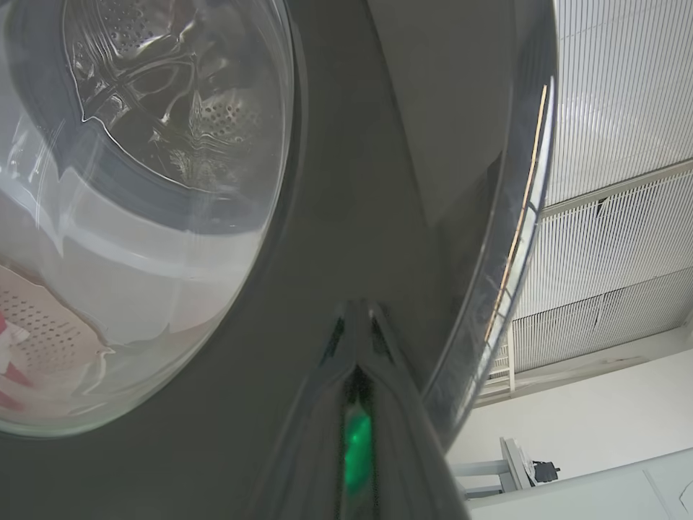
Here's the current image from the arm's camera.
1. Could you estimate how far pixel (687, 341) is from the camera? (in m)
2.27 metres.
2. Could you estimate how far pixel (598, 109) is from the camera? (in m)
1.27 metres.
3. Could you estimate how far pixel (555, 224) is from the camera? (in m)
1.65 metres.
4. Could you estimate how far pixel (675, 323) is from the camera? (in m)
2.31 metres.
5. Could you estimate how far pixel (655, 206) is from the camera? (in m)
1.60 metres.
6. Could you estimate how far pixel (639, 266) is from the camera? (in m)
1.89 metres.
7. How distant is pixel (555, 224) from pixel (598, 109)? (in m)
0.56 metres.
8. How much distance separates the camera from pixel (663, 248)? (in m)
1.80 metres.
